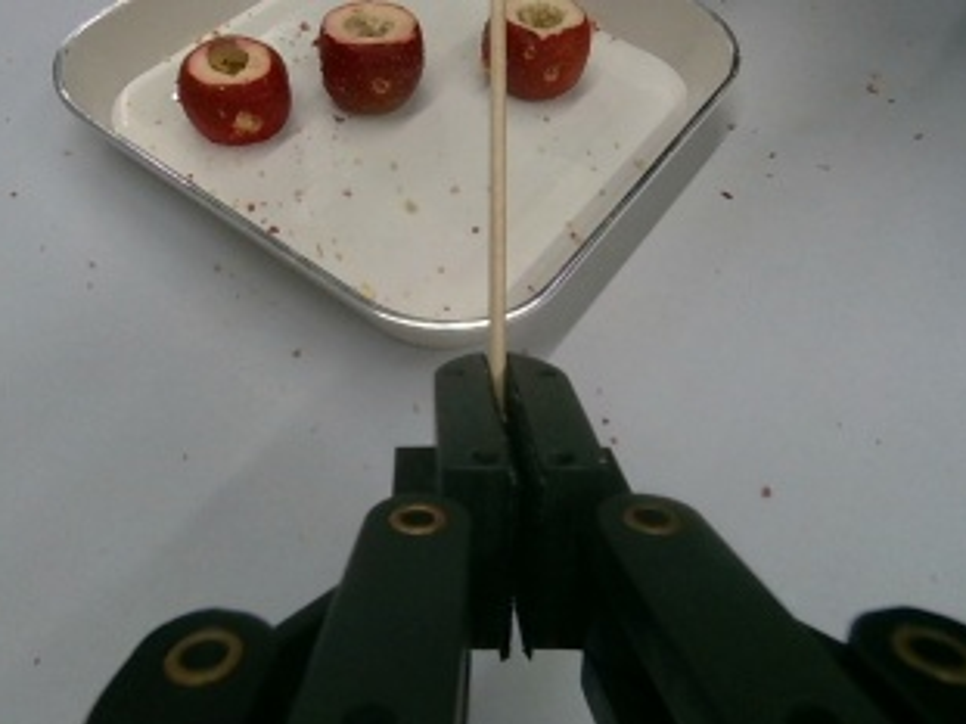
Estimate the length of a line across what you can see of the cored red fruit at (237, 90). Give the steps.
Actual size ≈ 2.8 cm
Edges: (178, 90), (287, 90)
Size in pixels = 287 − 178 = 109 px
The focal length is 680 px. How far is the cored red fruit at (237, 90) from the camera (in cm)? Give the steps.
Distance from the camera = focal length × actual size ÷ size in pixels = 680 × 2.8 ÷ 109 = 17.5 cm
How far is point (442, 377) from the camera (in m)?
0.10
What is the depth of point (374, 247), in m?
0.17
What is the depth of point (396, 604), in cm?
5.8
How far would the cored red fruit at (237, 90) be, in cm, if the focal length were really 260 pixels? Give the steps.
Distance from the camera = focal length × actual size ÷ size in pixels = 260 × 2.8 ÷ 109 = 6.7 cm
